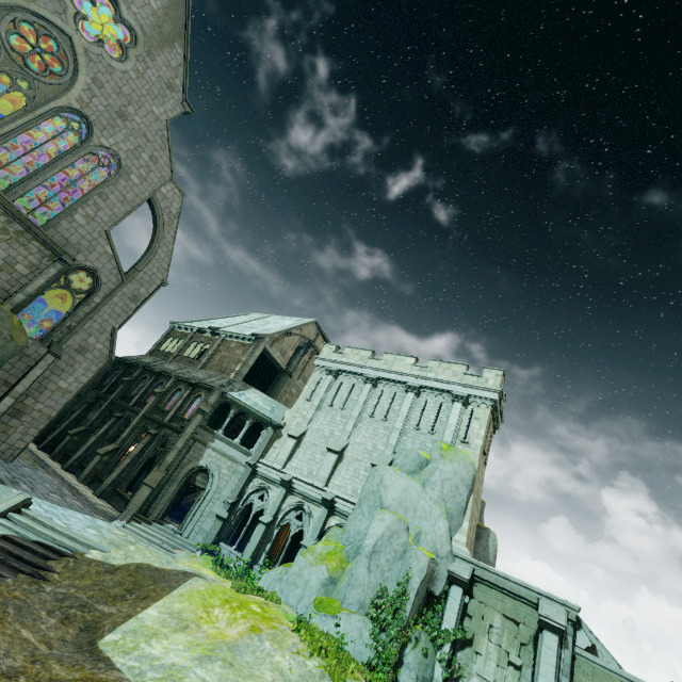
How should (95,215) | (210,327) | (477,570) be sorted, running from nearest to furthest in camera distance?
(477,570) → (95,215) → (210,327)

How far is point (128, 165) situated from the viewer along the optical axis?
22812 millimetres

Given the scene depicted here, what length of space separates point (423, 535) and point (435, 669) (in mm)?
4611

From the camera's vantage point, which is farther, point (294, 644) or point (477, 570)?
point (477, 570)

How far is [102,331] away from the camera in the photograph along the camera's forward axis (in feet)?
74.2

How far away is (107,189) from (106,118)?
4.24 metres

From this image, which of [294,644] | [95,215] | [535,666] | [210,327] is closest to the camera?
[294,644]

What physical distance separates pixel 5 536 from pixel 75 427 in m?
18.9

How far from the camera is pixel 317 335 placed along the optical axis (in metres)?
34.4

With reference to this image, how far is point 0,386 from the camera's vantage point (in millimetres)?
18266

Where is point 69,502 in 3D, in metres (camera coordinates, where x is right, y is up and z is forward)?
(-14.27, -8.49, 17.94)

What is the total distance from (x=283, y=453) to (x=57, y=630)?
46.2ft

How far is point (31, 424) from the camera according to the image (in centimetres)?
2009

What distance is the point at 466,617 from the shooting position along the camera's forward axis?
14414mm

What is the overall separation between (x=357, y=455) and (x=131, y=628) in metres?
13.5

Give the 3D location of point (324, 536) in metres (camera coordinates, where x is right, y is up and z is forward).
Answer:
(-0.89, -10.51, 18.33)

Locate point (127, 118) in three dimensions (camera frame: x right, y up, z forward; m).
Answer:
(-14.06, 14.62, 22.44)

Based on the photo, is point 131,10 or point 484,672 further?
point 131,10

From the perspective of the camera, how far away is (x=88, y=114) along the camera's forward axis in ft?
68.0

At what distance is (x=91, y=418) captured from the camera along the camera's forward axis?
27.7 meters

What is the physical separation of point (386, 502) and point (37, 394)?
827 inches

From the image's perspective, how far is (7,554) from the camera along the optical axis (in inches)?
443

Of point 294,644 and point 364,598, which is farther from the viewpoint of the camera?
point 364,598
